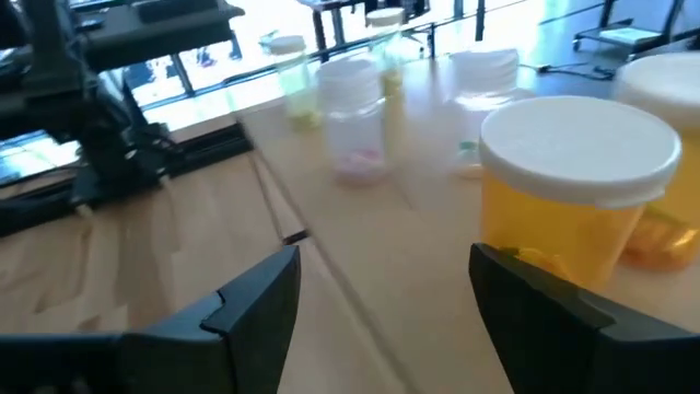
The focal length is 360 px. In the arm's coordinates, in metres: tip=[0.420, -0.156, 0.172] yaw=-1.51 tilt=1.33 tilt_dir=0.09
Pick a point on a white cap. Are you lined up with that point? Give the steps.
White cap: pixel (286, 44)
Going straight down, the gripper lands at: (398, 324)
Error right in the picture: about -0.052 m
Error up in the picture: about 0.160 m
Picture right, in the arm's axes = (cos(yaw), sin(yaw)) = (cos(-1.51), sin(-1.51)) = (0.061, -0.998)
Picture up, in the arm's axes = (-sin(yaw), cos(yaw)) = (0.998, 0.061)
Move = error right * picture right + error up * picture up = -0.052 * (0.061, -0.998) + 0.160 * (0.998, 0.061) = (0.157, 0.062) m
New position = tip + move = (0.420, -0.156) + (0.157, 0.062) = (0.577, -0.094) m
Distance to move = sqrt(0.157^2 + 0.062^2) = 0.169 m
Lined up (within 0.02 m)? 0.169 >= 0.02, so no
